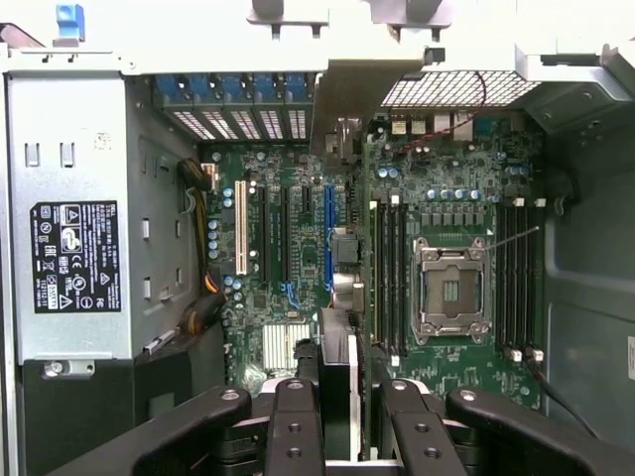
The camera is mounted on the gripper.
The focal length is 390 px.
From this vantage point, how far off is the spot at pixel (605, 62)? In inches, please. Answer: 9.3
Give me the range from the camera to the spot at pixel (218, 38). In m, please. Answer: 0.381
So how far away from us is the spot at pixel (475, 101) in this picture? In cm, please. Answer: 32.0
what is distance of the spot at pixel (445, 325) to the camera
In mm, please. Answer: 372
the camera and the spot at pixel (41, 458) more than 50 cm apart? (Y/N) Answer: N
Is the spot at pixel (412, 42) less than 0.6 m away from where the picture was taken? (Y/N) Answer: Y
